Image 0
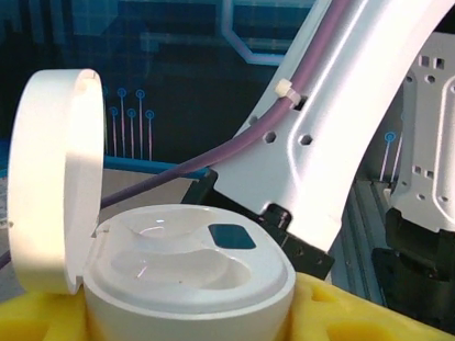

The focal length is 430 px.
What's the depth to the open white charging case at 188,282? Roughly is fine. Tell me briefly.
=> 73 millimetres or so.
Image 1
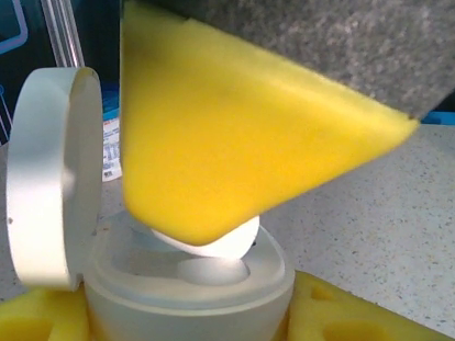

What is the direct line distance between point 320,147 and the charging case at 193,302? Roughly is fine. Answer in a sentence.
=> It comes to 32 millimetres.
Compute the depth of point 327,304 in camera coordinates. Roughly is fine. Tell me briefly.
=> Maybe 75 millimetres.
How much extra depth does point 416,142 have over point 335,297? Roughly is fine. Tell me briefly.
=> Around 503 millimetres deeper.
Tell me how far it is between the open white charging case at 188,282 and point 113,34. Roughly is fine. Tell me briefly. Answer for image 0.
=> 742 millimetres
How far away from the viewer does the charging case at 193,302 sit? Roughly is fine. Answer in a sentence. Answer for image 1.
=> It's roughly 64 millimetres from the lens.
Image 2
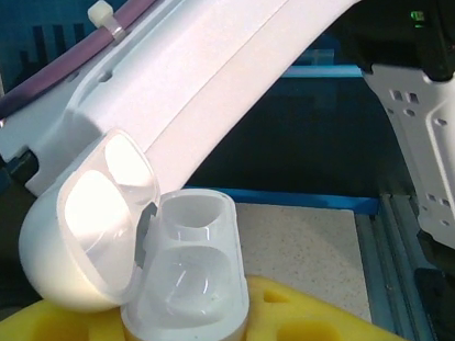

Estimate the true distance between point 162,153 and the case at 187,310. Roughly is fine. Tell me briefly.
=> Close to 84 millimetres.
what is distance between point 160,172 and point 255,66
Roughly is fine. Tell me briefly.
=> 55 millimetres or so.
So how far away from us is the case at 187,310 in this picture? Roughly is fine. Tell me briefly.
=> 71 millimetres, roughly.
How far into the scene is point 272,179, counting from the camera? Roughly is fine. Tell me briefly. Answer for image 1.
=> 53 millimetres or so.
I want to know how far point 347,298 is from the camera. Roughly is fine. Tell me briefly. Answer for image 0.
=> About 78 millimetres from the camera.
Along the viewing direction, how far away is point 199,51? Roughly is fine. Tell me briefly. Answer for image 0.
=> 731 millimetres or so.
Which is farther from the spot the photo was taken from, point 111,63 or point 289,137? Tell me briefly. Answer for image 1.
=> Point 111,63, I'd say.
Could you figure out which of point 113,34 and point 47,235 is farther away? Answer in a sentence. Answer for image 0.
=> The farther one is point 113,34.
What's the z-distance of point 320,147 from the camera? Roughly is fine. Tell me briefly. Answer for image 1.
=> Depth: 47 millimetres.
